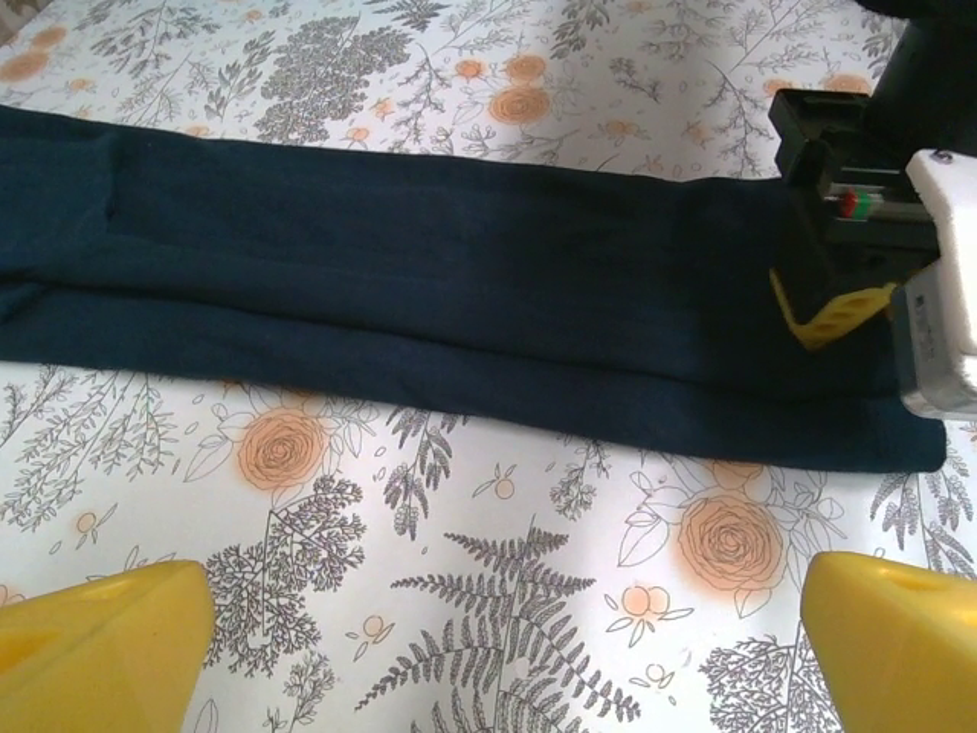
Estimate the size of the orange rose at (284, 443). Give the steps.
Physical span: about 3.9 cm
Endpoints: (262, 489), (301, 411)
Span in the image = sqrt((301 - 262)^2 + (489 - 411)^2) = 87 px
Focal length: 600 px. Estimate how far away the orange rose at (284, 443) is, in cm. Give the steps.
Depth = focal length * physical span / span in the image = 600 * 3.9 / 87 = 26.9 cm
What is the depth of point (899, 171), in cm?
18.3
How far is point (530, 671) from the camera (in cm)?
21.2
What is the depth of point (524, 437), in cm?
25.9
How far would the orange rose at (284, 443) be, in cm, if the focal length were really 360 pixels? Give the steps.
Depth = focal length * physical span / span in the image = 360 * 3.9 / 87 = 16.1 cm
